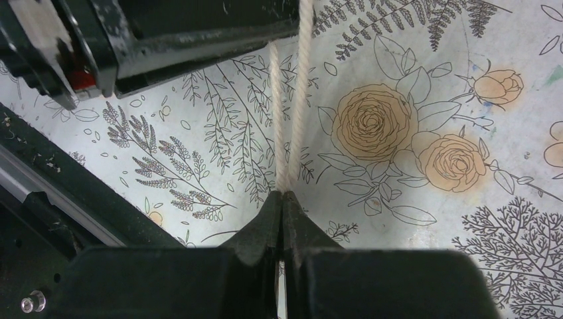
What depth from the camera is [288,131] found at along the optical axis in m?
0.15

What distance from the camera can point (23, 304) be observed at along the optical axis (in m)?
0.19

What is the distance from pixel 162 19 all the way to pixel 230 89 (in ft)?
0.26

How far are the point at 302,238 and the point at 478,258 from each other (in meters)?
0.10

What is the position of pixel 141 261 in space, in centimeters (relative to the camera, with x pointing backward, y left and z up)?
(-3.3, 1.6, -1.1)

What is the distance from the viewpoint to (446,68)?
13.5 centimetres

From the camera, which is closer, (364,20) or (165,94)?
(364,20)

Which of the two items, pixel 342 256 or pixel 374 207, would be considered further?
pixel 374 207

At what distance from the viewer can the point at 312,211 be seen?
0.15m

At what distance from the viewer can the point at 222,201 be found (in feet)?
0.54

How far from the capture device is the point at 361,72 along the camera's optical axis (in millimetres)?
145

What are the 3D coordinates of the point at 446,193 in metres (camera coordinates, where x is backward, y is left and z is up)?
(-0.134, -0.076, -0.015)

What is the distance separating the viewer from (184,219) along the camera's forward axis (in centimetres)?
17.0

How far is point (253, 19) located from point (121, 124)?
0.412 feet

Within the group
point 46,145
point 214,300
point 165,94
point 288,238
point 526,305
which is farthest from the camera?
point 46,145

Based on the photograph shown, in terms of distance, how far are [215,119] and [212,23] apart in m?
0.08

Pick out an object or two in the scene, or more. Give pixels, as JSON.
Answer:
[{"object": "cream cord", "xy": [299, 126]}]

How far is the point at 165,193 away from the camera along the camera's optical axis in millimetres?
174
